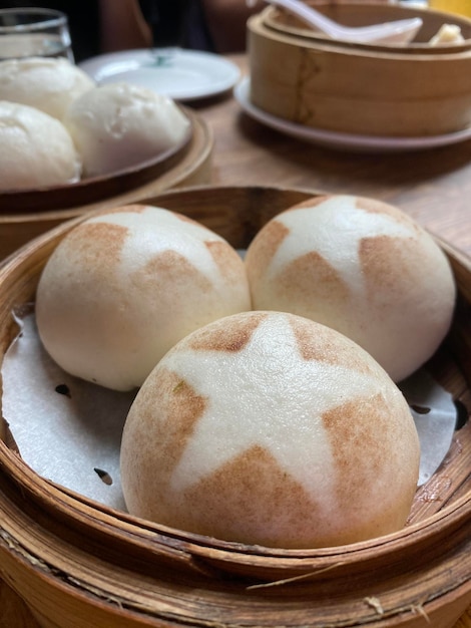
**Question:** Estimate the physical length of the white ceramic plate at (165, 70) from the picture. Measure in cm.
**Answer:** 15.5 centimetres

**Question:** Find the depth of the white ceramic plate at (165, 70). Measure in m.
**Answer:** 0.836 metres

